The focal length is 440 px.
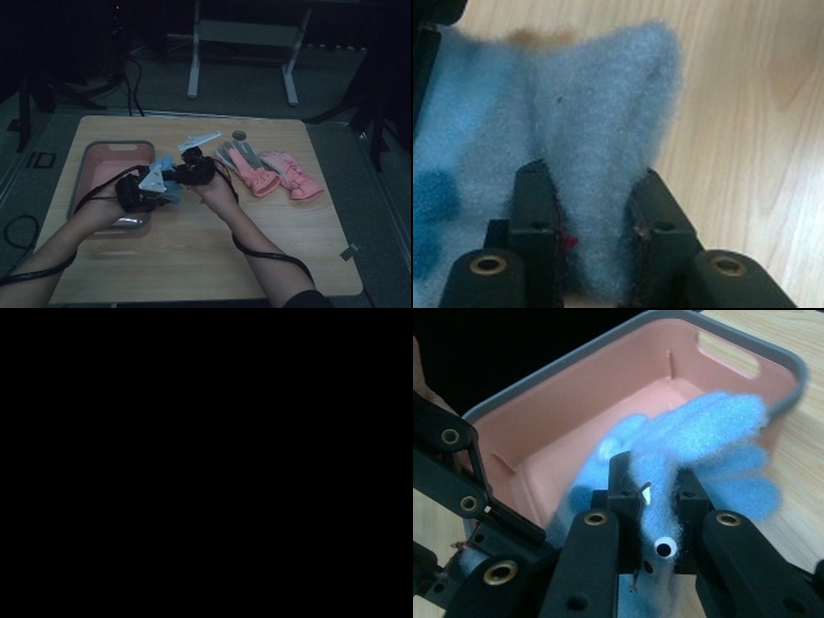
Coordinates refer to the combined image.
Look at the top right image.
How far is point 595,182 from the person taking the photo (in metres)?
0.089

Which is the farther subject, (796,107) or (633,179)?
(796,107)

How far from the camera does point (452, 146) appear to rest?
3.75 inches

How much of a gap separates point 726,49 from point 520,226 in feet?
0.718

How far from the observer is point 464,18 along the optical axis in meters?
0.286

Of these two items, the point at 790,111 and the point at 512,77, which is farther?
the point at 790,111

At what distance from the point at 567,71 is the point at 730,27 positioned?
0.194 meters

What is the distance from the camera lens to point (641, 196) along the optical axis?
0.088 m

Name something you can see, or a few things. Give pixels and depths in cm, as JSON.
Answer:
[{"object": "fluffy light-blue glove", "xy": [417, 154], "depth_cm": 9.2}]

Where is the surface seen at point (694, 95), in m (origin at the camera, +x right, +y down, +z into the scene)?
(0.040, -0.032, 0.255)

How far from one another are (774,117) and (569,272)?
0.189 metres

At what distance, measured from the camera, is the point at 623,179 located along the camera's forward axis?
92mm

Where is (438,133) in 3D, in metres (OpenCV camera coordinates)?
(-0.041, -0.005, 0.095)

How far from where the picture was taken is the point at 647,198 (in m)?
0.087

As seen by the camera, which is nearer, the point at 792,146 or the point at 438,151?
the point at 438,151

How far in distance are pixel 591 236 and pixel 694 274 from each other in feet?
0.077

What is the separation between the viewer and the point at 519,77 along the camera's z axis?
4.06 inches

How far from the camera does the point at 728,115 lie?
0.820ft
